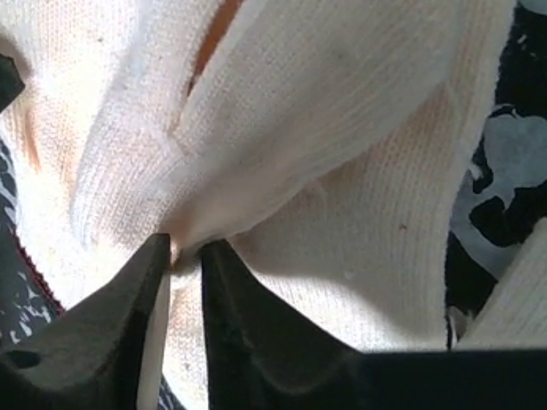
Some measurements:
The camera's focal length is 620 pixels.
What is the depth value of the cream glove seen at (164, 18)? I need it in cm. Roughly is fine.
11 cm
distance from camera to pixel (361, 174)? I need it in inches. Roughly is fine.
5 in
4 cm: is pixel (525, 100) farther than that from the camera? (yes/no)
Yes
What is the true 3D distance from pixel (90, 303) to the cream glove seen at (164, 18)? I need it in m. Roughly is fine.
0.05 m
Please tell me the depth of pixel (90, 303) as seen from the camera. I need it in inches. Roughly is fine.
4 in
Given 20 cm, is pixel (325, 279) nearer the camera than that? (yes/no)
Yes
